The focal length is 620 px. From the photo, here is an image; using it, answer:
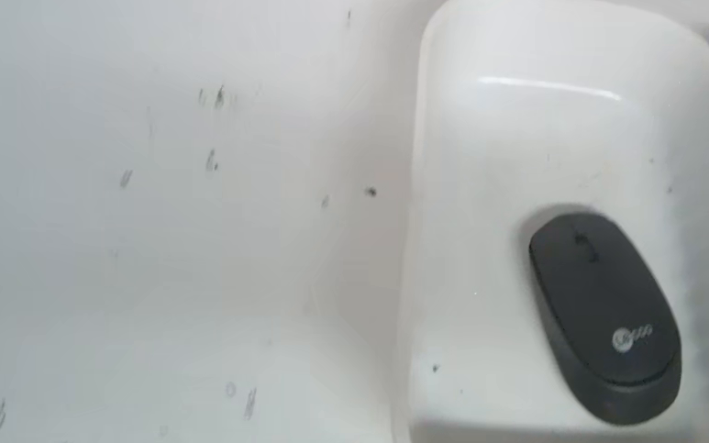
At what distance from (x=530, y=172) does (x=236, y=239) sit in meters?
0.158

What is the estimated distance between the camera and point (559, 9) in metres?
0.312

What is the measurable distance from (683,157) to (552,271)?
4.22 inches

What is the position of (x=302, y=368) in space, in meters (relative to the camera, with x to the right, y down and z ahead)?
(-0.020, 0.060, 0.301)

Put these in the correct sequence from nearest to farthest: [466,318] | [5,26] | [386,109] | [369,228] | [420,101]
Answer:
[420,101] < [466,318] < [369,228] < [386,109] < [5,26]

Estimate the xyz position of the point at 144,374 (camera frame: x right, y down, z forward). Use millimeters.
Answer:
(-87, 60, 304)

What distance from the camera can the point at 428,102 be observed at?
0.292 meters

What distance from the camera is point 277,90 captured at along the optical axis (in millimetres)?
360

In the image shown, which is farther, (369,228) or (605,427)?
(369,228)

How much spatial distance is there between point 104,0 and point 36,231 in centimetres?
13.6

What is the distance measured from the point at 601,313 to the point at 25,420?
0.817 ft

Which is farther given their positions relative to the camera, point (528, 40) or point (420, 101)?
point (528, 40)

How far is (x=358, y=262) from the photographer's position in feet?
1.045

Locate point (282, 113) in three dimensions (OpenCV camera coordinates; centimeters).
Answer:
(-3.7, -5.8, 35.4)

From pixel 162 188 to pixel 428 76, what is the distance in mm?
145

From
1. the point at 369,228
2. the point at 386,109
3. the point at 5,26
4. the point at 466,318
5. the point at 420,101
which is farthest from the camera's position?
the point at 5,26

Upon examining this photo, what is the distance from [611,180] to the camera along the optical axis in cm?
33.2

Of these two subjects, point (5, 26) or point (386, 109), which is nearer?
point (386, 109)

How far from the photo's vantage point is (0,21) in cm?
38.0

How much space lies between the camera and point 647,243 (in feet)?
1.040

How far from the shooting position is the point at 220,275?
0.319m

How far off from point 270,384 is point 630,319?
0.542 ft

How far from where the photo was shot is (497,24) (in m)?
0.321
